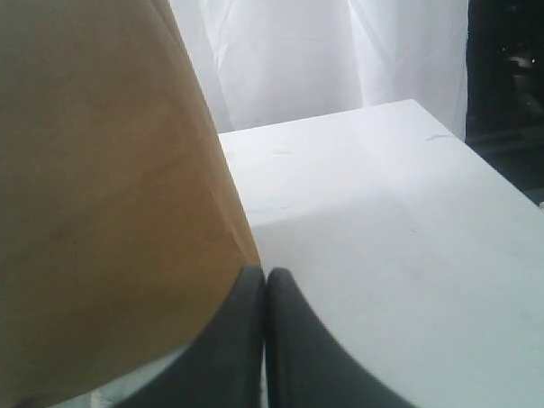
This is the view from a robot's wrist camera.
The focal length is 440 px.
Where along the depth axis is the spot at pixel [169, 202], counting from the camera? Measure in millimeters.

Approximately 275 millimeters

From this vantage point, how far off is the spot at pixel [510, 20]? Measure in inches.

Approximately 59 inches

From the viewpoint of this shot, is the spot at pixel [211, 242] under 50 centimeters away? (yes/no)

Yes

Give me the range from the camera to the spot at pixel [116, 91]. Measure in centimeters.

Approximately 23 centimeters

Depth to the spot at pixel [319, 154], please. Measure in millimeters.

Approximately 621 millimeters

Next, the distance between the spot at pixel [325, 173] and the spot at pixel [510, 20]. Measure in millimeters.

Approximately 1307 millimeters

